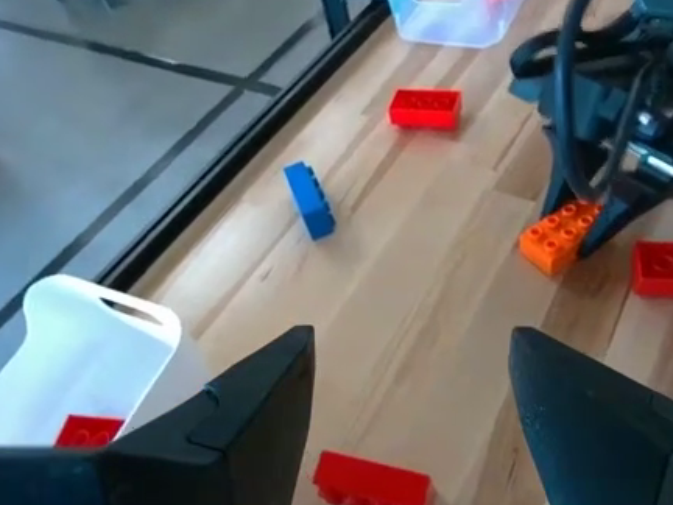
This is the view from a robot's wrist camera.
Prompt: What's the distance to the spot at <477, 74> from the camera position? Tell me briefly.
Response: Estimated at 513 millimetres.

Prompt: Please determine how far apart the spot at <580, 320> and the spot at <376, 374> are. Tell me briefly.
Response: Estimated: 143 millimetres.

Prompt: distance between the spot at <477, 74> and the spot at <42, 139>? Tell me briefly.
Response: 2483 millimetres or so.

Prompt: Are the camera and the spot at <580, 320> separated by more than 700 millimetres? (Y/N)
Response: N

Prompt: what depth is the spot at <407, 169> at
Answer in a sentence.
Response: I'd estimate 455 millimetres.

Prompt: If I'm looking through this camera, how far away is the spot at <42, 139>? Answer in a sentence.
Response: It's about 2455 millimetres away.

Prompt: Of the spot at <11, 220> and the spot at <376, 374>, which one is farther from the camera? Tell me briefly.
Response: The spot at <11, 220>, by depth.

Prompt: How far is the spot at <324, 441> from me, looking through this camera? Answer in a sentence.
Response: Its depth is about 329 millimetres.

